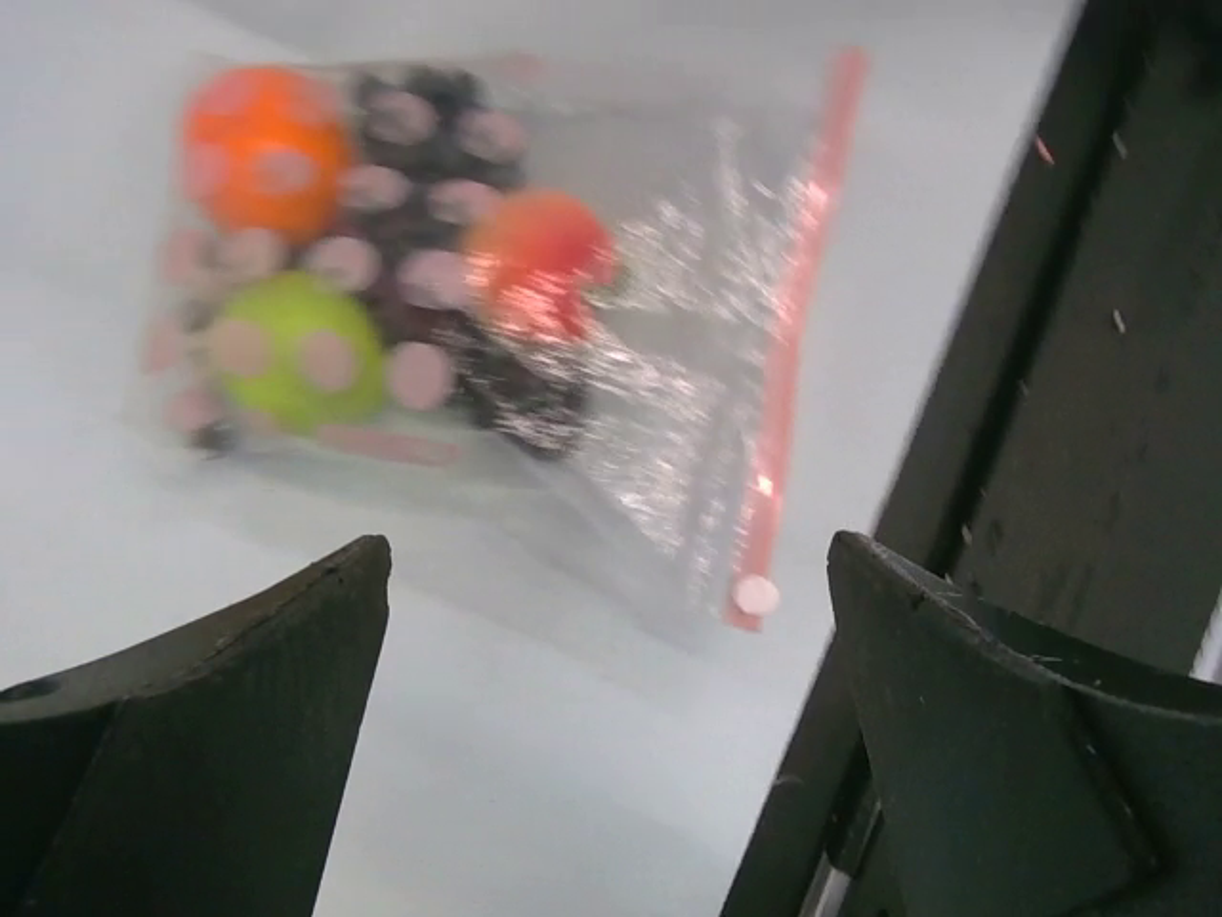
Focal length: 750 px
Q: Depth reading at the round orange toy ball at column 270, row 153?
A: around 323mm
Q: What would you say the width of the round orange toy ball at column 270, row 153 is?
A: around 76mm
